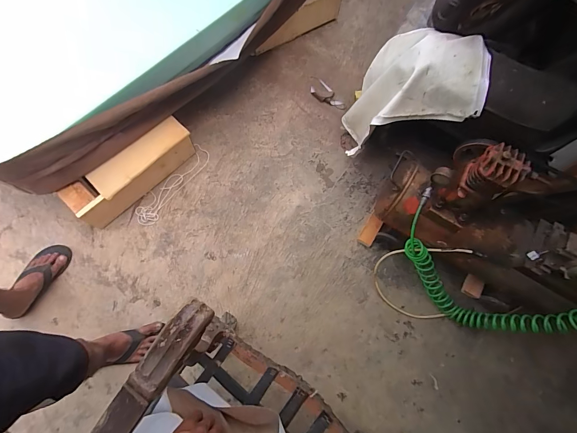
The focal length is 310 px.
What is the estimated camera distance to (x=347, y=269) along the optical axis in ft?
3.820

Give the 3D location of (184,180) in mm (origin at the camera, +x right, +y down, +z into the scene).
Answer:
(-416, -144, 1234)

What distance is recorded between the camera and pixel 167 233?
117.2cm

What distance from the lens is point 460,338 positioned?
3.633ft

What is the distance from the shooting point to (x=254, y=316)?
1.103m

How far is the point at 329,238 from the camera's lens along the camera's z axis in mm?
1199

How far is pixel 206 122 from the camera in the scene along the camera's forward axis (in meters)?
1.300

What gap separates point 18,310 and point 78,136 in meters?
0.567

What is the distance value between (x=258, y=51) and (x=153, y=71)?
21.08 inches

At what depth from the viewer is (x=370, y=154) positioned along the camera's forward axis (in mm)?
1305

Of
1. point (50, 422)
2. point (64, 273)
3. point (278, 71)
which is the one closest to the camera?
point (50, 422)

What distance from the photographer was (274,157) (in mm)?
1286

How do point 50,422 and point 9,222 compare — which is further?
point 9,222

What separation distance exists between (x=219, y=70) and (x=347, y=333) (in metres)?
1.032

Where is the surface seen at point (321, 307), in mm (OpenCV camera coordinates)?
(119, 333, 1130)

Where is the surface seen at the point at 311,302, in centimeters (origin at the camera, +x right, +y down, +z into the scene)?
(8.5, 31.3, 113.3)

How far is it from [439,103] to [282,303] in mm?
811

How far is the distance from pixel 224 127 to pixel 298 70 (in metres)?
0.430

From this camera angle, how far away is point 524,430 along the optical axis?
1.013 meters

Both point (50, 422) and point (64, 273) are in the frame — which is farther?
point (64, 273)

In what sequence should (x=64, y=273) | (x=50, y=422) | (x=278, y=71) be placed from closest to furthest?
(x=50, y=422)
(x=64, y=273)
(x=278, y=71)

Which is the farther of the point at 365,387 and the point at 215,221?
the point at 215,221

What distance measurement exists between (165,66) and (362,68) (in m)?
0.870
